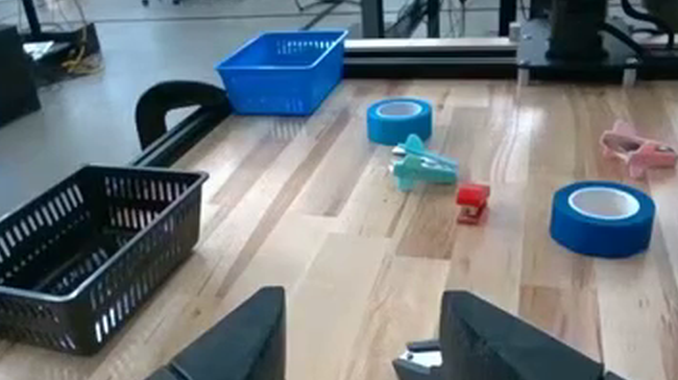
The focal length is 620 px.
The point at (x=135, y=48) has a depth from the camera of 451.9 cm.
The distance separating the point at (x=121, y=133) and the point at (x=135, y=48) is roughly 168.7 cm.
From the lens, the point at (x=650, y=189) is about 48.0 cm away.
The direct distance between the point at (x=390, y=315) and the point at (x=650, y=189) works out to 24.5 cm.
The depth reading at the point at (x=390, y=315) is 36.7 cm.
